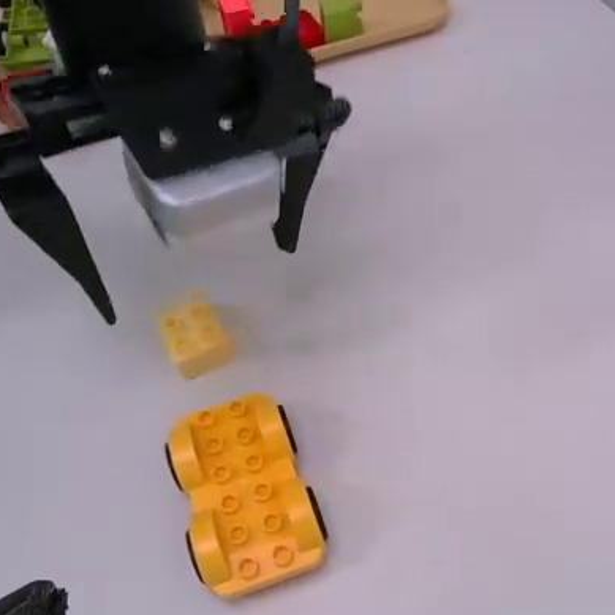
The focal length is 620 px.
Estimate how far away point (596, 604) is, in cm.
28.0
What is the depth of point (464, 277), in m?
0.380
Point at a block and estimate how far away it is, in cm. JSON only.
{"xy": [198, 343], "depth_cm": 33.7}
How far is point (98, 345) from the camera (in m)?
0.362
